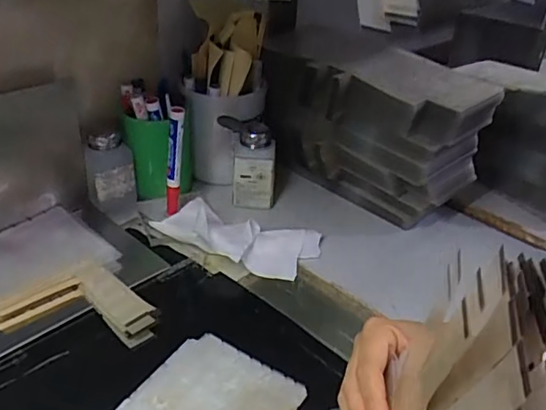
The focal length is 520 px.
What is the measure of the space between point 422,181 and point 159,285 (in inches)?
12.69

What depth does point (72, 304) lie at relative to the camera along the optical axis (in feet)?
1.74

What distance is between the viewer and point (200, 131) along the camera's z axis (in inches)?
26.79

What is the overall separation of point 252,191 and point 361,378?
14.51 inches

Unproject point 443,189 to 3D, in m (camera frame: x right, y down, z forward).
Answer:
(0.209, -0.019, 0.642)

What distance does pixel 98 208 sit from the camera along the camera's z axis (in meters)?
0.66

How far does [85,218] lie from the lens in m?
0.65

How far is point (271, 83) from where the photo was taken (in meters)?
0.70

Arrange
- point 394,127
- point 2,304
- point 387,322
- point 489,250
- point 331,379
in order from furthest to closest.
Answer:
point 489,250 > point 394,127 > point 2,304 > point 331,379 > point 387,322

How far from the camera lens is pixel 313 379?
464 millimetres

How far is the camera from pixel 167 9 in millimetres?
664

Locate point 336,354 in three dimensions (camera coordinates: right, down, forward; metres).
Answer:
(0.060, 0.143, 0.500)

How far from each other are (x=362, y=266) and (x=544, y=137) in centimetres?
31.1

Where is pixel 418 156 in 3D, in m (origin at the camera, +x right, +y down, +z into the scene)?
(0.164, -0.055, 0.591)

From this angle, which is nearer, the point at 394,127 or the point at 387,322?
the point at 387,322

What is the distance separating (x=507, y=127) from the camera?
729 mm

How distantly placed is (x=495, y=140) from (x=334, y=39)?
26.9 cm

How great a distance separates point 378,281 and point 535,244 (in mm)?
230

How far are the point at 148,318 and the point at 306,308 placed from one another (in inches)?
6.37

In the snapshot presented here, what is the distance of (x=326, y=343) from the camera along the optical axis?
51.1 cm

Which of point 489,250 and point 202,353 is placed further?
point 489,250

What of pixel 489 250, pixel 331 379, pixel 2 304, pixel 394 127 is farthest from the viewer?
pixel 489 250

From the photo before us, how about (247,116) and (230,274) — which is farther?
(247,116)
